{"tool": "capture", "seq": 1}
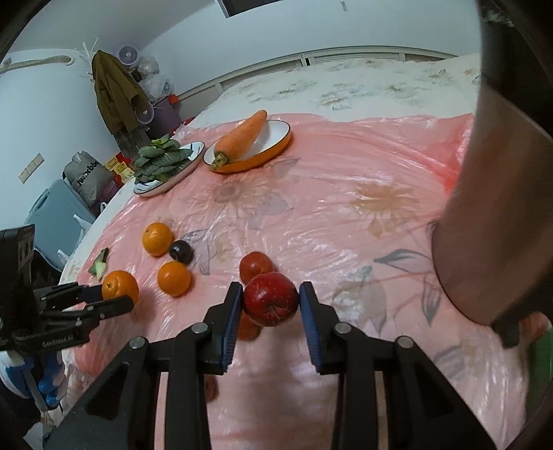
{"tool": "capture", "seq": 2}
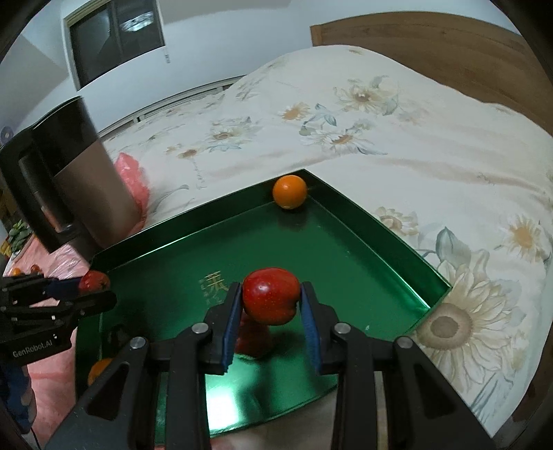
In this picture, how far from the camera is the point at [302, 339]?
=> 13.8 centimeters
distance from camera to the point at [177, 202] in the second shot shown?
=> 29.4 centimeters
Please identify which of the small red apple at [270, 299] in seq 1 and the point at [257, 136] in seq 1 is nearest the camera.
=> The small red apple at [270, 299] in seq 1
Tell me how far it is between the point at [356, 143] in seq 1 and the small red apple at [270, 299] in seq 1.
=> 26.7 centimeters
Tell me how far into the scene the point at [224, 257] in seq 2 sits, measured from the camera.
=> 20.8 centimeters
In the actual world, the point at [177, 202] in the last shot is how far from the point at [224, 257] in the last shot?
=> 14.4 centimeters
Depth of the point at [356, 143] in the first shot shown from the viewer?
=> 27.3 centimeters
